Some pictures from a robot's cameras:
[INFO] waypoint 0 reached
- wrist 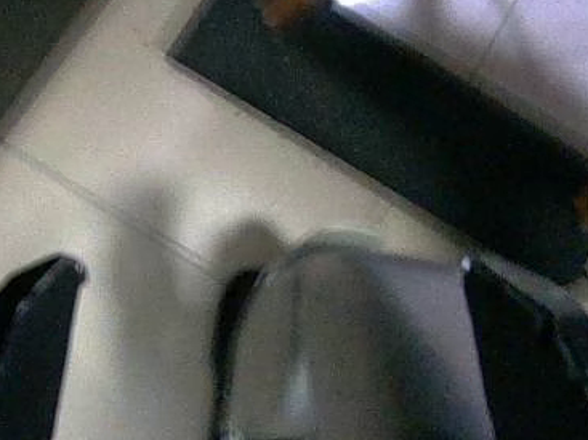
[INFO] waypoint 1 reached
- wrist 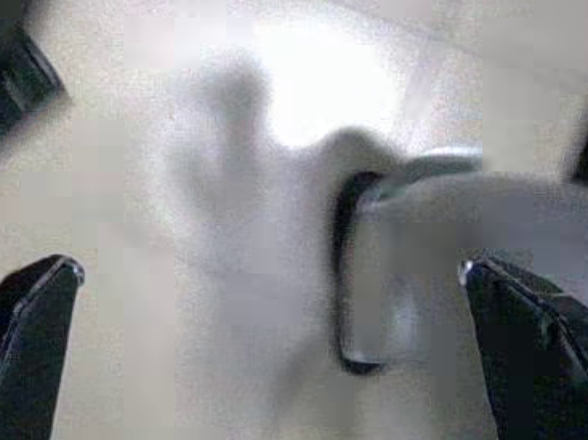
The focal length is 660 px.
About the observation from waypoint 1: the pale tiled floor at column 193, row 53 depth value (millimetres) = 606
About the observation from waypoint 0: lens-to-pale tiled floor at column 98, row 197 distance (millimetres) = 597
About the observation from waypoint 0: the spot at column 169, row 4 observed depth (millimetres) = 623
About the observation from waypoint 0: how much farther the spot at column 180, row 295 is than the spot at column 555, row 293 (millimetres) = 509
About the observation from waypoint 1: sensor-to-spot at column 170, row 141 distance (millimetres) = 620
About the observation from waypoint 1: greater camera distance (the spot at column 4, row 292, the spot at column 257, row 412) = spot at column 257, row 412
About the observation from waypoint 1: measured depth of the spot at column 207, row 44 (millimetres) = 605
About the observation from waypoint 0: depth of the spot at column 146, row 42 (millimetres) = 617
